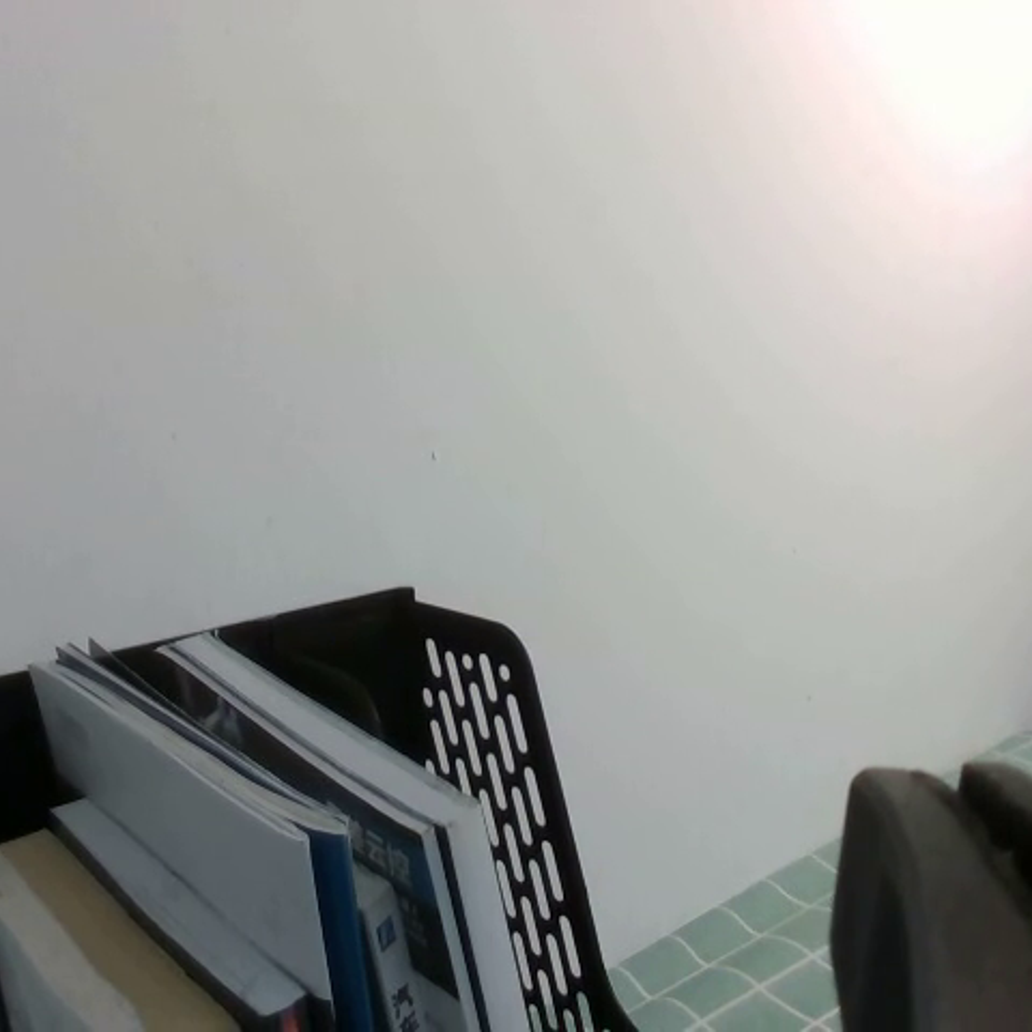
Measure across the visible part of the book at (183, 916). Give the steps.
True span ≈ 1.7 cm
Opposite edges: (159, 940), (201, 899)
Span in the image = √((201 - 159)² + (940 - 899)²) = 59 px
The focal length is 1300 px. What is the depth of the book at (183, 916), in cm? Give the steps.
Distance from the camera = focal length · true span / span in the image = 1300 · 1.7 / 59 = 37.5 cm
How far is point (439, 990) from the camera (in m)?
0.341
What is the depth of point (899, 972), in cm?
9.6
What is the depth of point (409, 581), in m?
0.583
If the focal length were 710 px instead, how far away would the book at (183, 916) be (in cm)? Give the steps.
Distance from the camera = focal length · true span / span in the image = 710 · 1.7 / 59 = 20.5 cm
